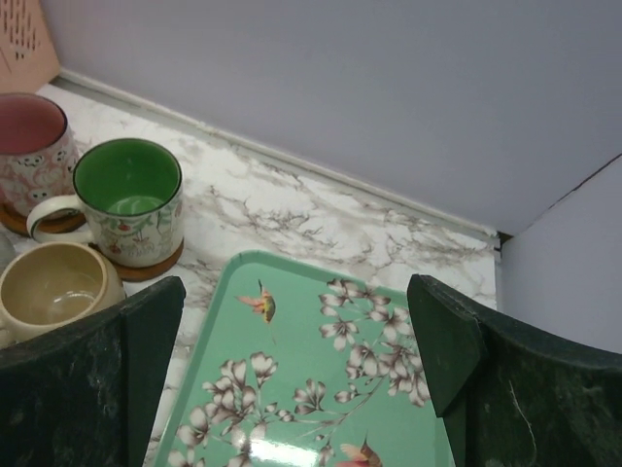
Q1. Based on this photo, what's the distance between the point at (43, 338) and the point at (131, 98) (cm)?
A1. The distance is about 60.8 cm.

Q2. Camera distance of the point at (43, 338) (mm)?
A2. The point at (43, 338) sits about 87 mm away.

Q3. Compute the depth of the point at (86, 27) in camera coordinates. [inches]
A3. That's 20.7 in.

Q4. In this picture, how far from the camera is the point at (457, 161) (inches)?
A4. I'd estimate 22.1 in.

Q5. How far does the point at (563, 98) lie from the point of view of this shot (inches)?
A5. I'd estimate 17.6 in.

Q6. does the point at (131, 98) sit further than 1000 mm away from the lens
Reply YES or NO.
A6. NO.

